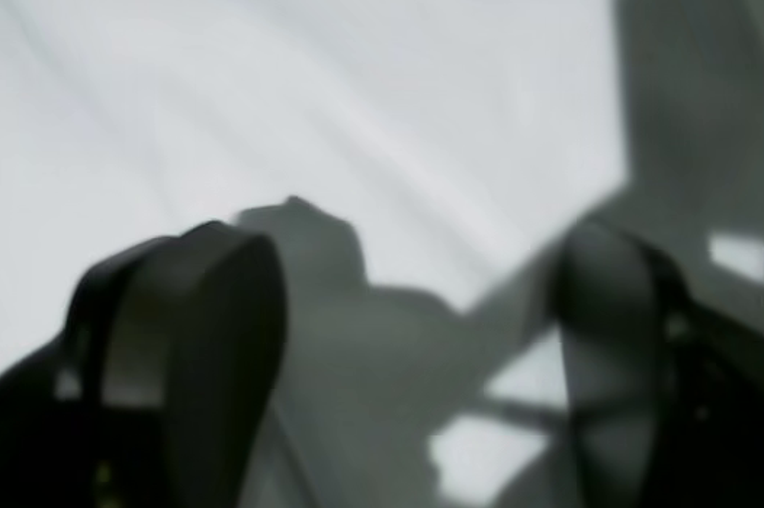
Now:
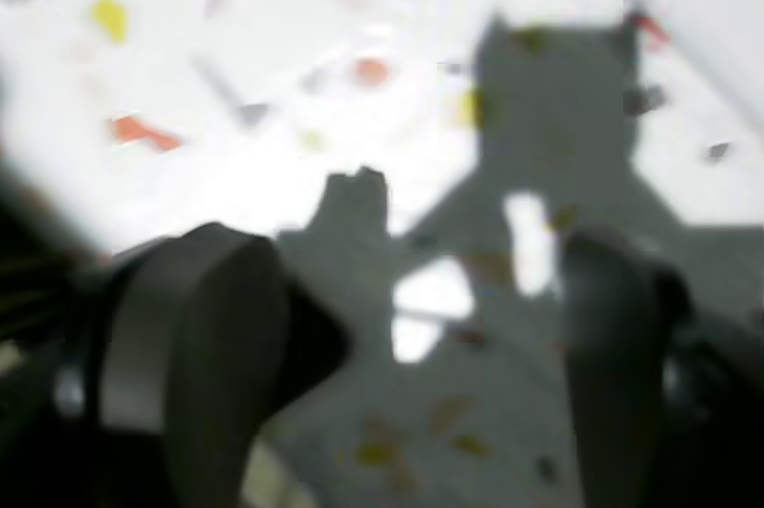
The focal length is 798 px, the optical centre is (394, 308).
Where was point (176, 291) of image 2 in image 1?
on the gripper
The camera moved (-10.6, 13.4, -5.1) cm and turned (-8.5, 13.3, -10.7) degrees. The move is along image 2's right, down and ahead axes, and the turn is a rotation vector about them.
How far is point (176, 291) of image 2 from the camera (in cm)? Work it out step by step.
Same point in image 1: it moves with the camera, so can't triangulate
Depth by eye ≈ 8.7 cm
